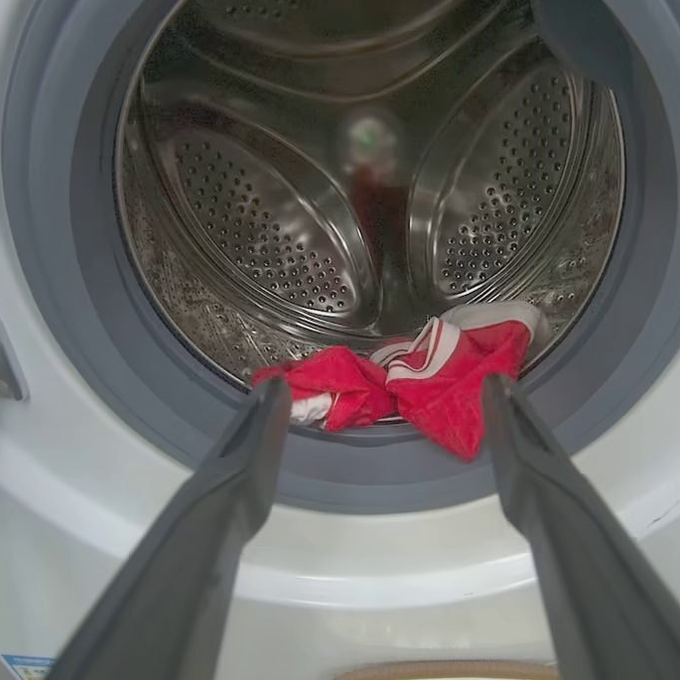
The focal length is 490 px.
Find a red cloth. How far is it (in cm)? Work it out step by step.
Position in the image: (340, 398)
Edges: (311, 357), (335, 431)
Span in pixels = √((335 − 311)² + (431 − 357)²) = 78 px
Physical span ≈ 5.5 cm
Distance = focal length × physical span / span in pixels = 490 × 5.5 / 78 = 34.6 cm
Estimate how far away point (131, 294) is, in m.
0.289
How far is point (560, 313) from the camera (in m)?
0.334
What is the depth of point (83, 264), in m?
0.231
